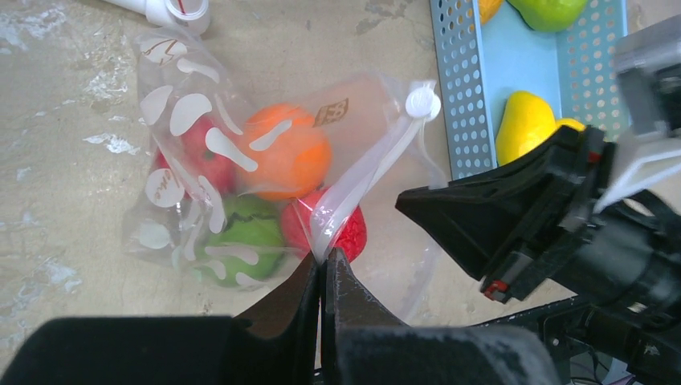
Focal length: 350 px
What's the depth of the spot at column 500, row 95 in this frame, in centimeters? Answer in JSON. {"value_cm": 43.7}
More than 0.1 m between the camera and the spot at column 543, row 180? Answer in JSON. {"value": true}
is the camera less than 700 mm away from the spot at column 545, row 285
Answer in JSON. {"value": true}
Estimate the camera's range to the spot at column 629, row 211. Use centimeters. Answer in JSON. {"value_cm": 17.4}
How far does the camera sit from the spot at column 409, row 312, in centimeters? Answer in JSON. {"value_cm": 41.6}
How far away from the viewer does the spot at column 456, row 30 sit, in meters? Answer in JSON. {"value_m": 0.360}
